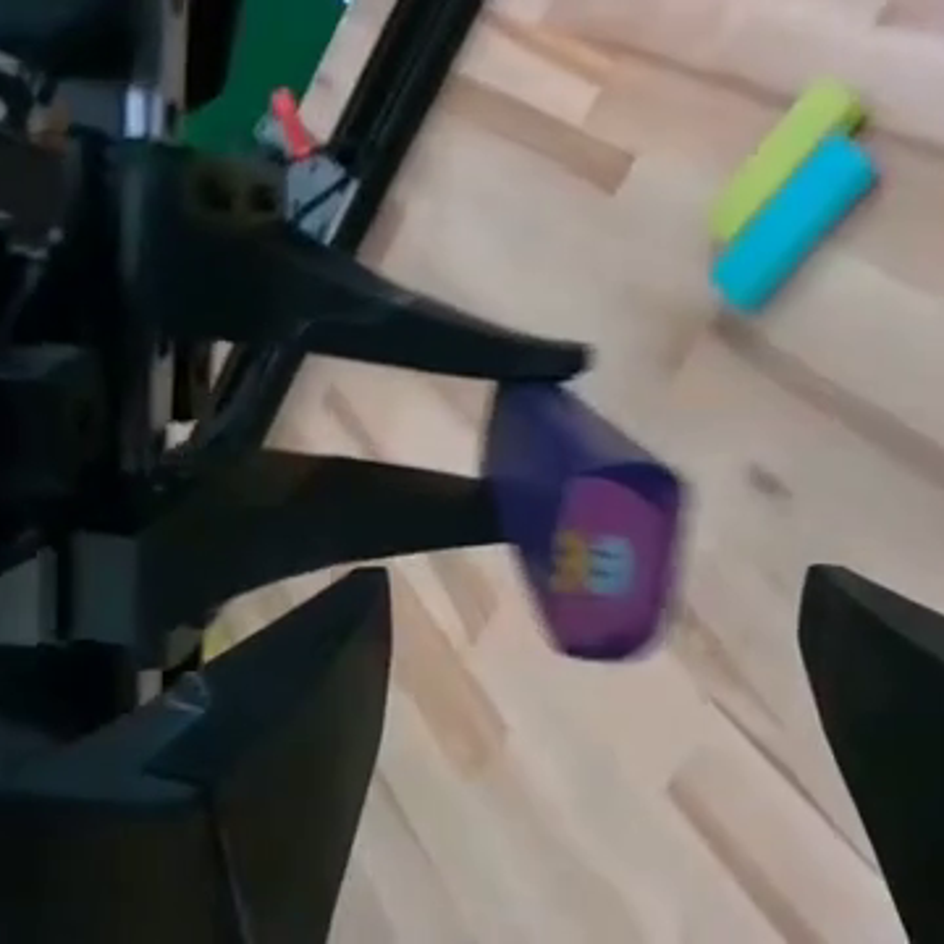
- To stop the dark purple block at <588, 494> from being pushed sideways into the cyan-blue block at <835, 179>, which side of the dark purple block at <588, 494> should a stopper go on, left or right, as the camera sees it?
A) right B) left
- A
- If the dark purple block at <588, 494> is towed to the left on screen, is it being pulled toward the yellow-green block at <822, 116>?
A) yes B) no
- B
- Suppose the dark purple block at <588, 494> and the cyan-blue block at <835, 179> traded spots. Would the dark purple block at <588, 494> then be nearer the camera than the cyan-blue block at <835, 179>?
A) yes B) no
- B
